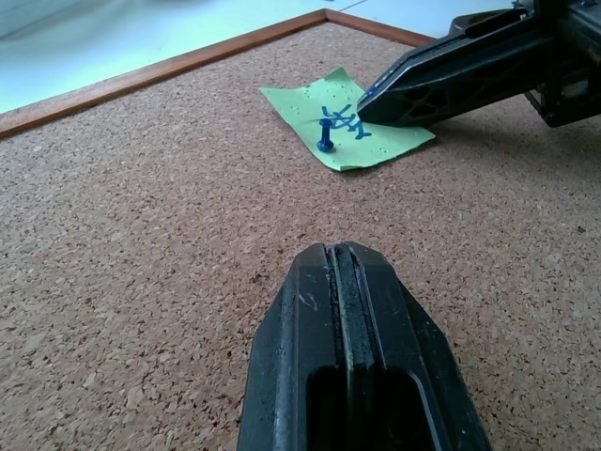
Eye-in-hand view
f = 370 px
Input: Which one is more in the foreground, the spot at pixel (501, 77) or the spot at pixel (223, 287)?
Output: the spot at pixel (223, 287)
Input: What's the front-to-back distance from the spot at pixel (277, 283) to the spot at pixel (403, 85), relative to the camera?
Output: 4.7 cm
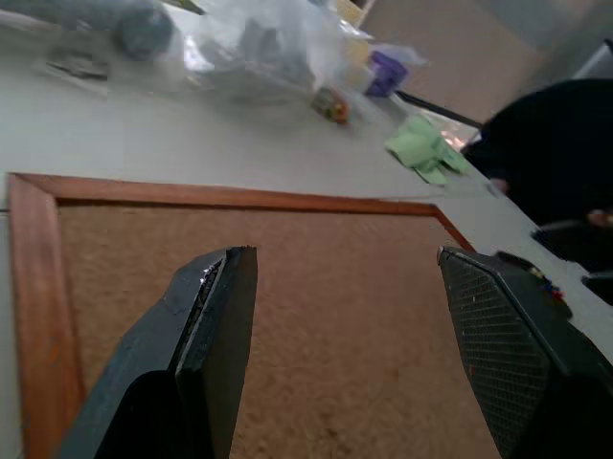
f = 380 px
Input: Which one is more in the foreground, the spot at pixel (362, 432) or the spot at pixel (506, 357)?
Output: the spot at pixel (506, 357)
